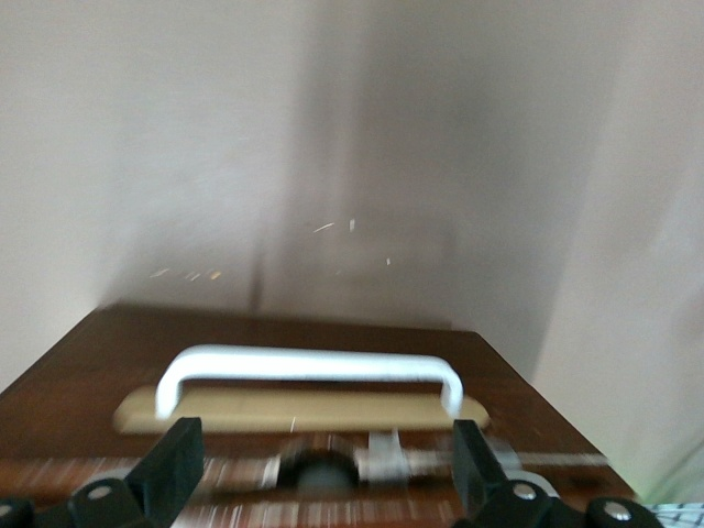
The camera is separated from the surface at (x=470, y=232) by thirty-nine centimetres.
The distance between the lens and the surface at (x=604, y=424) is forty-eight centimetres.
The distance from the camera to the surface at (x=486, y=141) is thirty-seven centimetres.
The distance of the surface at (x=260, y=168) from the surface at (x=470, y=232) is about nineteen centimetres.
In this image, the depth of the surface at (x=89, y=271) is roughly thirty-four centimetres.
